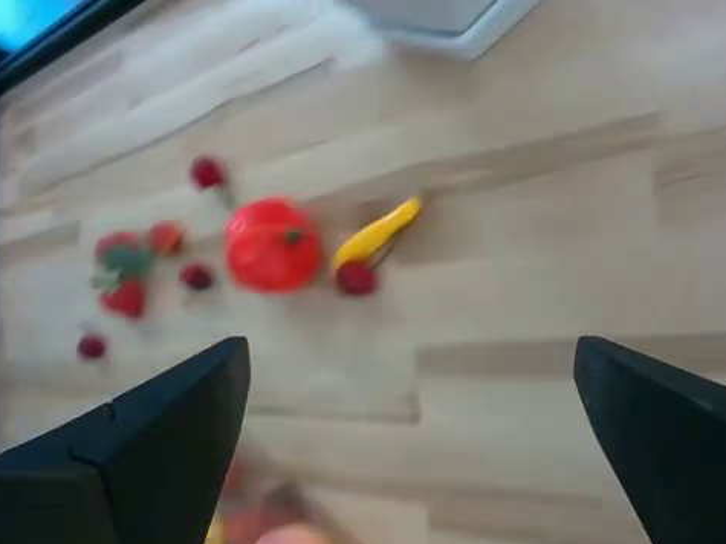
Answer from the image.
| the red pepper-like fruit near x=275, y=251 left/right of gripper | left |
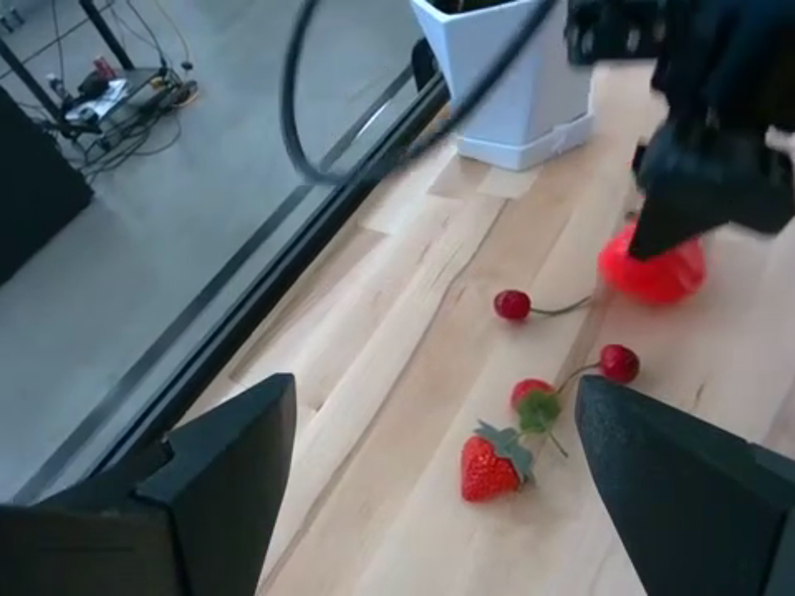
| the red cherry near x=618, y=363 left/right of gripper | right |
